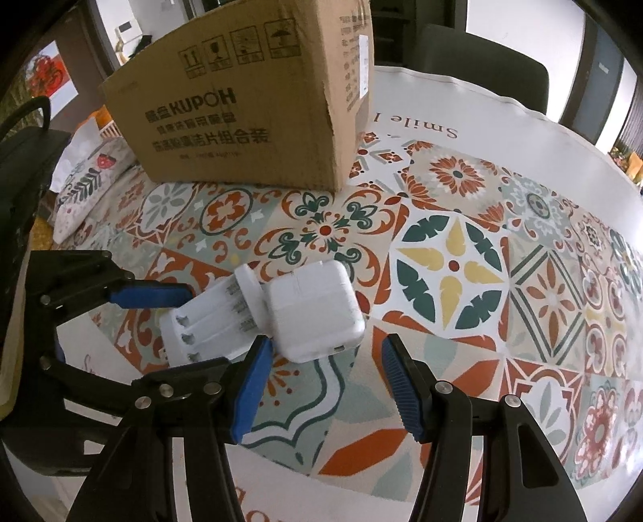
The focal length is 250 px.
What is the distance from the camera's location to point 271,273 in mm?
160

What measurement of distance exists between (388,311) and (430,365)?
40 millimetres

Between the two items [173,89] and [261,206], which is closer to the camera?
[173,89]

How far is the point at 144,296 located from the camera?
0.125 meters

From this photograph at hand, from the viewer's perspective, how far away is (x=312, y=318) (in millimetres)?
114

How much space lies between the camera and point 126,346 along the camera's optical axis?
5.78 inches

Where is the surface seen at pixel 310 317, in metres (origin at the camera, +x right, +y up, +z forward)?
(-0.007, -0.019, 0.114)

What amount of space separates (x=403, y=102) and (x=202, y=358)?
1.188ft

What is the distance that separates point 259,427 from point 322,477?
0.046 m

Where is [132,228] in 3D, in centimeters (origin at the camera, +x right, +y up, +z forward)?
(-21.3, 5.3, 20.8)

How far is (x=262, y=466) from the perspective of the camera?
106 mm

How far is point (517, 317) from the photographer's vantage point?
0.415 ft

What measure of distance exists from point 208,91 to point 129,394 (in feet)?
0.567

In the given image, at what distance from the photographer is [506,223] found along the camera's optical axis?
0.159 m

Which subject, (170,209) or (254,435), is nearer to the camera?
(254,435)

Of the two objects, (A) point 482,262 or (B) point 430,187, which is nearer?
(A) point 482,262

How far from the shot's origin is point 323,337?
110mm

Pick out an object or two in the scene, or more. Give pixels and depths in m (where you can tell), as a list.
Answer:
- dark chair [482,68]
- white cube power adapter [314,313]: 0.115 m
- large cardboard box [249,121]: 0.134 m
